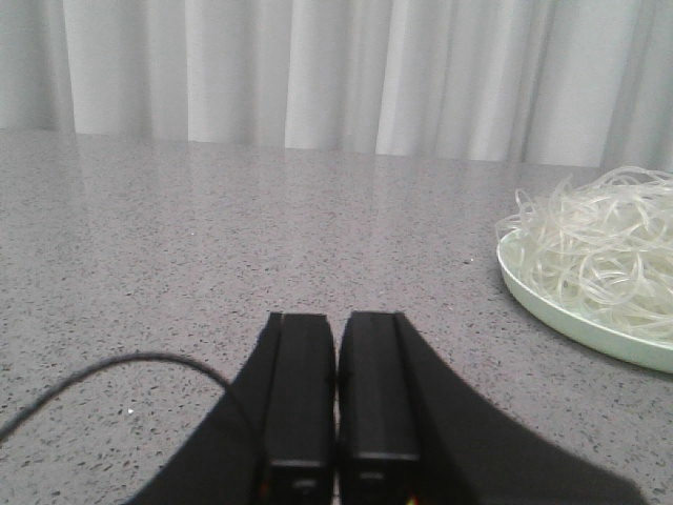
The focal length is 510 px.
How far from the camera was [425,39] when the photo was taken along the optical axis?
0.661m

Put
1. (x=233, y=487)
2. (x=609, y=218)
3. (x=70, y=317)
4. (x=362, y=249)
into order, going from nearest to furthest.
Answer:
1. (x=233, y=487)
2. (x=70, y=317)
3. (x=609, y=218)
4. (x=362, y=249)

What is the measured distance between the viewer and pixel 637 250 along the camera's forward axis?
299 millimetres

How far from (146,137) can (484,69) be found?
467 mm

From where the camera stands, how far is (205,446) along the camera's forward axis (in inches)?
2.76

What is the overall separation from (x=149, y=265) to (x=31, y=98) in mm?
486

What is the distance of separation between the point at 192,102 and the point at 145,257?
375 mm

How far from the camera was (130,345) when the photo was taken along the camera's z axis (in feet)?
0.878

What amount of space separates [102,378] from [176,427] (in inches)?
2.05

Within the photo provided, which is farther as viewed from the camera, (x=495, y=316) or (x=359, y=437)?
(x=495, y=316)

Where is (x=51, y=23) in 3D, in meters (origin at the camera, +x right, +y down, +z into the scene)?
(-0.365, -0.262, 0.663)

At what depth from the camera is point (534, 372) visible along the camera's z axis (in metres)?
0.268

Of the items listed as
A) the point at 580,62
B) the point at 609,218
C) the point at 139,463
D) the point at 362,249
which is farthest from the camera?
the point at 580,62

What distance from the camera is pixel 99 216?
43.1 cm

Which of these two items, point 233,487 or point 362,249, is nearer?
point 233,487

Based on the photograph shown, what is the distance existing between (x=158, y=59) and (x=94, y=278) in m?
0.442

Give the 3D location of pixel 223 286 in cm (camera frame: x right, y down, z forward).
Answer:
(-7.3, 3.7, 33.1)

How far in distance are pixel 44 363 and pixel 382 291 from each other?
19.3 centimetres

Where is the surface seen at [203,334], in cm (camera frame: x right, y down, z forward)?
(-7.3, 5.7, 28.1)

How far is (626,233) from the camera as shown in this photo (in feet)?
1.014

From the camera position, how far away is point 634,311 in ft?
0.937

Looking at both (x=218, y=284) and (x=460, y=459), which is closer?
(x=460, y=459)

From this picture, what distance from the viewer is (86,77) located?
0.680 m
